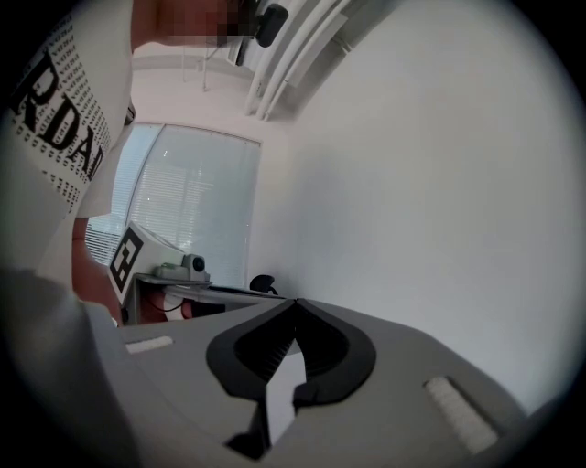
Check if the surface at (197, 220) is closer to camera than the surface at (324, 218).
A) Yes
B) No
B
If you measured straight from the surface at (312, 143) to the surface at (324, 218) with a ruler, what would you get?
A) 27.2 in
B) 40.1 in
A
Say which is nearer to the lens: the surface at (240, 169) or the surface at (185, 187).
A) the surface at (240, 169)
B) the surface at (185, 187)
B
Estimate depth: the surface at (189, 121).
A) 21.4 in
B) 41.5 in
B
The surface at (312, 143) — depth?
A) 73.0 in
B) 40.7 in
B
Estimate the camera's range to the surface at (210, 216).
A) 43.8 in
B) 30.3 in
A
